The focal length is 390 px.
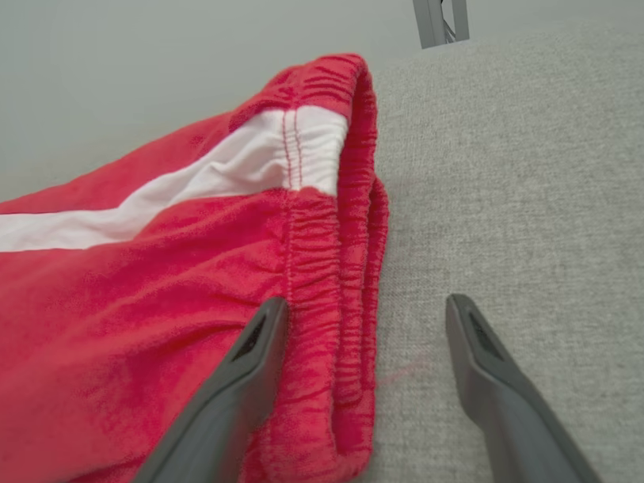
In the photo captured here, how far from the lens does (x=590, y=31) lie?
21.3cm

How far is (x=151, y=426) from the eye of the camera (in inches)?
4.44

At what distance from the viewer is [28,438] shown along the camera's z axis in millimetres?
119

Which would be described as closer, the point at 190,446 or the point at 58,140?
the point at 190,446

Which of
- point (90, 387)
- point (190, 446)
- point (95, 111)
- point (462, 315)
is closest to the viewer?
point (190, 446)

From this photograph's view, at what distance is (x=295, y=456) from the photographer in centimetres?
9.0

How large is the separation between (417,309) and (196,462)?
75mm

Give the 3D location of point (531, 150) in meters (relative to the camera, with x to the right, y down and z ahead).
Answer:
(0.083, -0.037, 0.151)

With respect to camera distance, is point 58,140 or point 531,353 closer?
point 531,353

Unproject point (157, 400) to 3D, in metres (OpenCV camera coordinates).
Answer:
(-0.048, 0.047, 0.117)

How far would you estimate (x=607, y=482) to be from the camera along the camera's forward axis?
0.238 ft

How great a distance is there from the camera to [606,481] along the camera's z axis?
0.073 metres

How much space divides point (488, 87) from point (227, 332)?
0.574 feet

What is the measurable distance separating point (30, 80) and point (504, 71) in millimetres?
799

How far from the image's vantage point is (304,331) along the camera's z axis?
0.107m

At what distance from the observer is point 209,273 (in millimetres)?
124

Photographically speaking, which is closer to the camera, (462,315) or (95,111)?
(462,315)

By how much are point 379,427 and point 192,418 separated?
50 millimetres

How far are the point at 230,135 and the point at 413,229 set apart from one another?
0.069m

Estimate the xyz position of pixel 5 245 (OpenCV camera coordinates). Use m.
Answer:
(-0.144, 0.002, 0.191)

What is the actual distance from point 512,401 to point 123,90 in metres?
0.774

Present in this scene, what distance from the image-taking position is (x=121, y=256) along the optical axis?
13.7 centimetres

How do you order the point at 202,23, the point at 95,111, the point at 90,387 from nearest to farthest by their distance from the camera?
the point at 90,387, the point at 202,23, the point at 95,111
